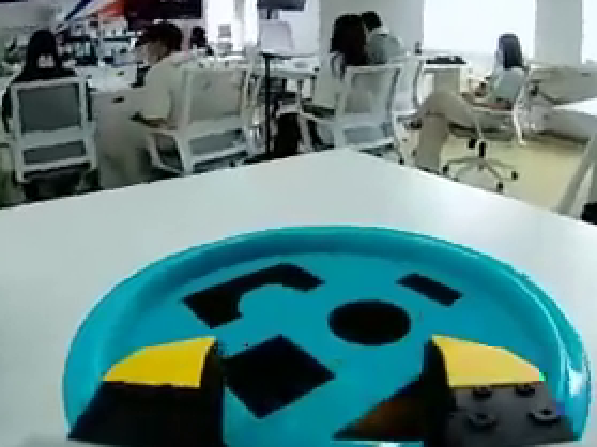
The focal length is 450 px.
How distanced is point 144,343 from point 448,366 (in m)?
0.122

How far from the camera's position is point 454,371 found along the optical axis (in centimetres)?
9.5

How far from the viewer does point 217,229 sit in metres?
0.727

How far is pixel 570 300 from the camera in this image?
0.494m

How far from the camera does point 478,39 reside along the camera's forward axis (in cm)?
455.6

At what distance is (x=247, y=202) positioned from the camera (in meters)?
0.848

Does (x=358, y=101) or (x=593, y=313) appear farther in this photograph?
(x=358, y=101)

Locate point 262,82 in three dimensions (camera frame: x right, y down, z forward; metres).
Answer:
(-0.286, -1.085, 3.354)

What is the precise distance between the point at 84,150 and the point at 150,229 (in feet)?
6.409

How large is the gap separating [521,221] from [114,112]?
101.09 inches

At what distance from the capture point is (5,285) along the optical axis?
1.760 ft

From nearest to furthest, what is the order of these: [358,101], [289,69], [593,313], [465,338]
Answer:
[465,338] < [593,313] < [358,101] < [289,69]

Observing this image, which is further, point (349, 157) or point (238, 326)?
point (349, 157)

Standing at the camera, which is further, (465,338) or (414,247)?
(414,247)

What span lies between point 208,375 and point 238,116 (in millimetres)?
2595

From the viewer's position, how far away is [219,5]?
5372mm

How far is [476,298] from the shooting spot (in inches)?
7.71

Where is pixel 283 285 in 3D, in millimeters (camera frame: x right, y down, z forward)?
(-7, 30, 215)

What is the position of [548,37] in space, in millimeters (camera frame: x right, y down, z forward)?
(2679, -1883, 3945)

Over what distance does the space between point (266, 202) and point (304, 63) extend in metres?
2.981

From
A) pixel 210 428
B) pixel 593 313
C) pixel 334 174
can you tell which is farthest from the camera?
pixel 334 174

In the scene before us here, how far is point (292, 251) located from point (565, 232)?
24.23 inches

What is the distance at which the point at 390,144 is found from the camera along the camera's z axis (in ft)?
8.756
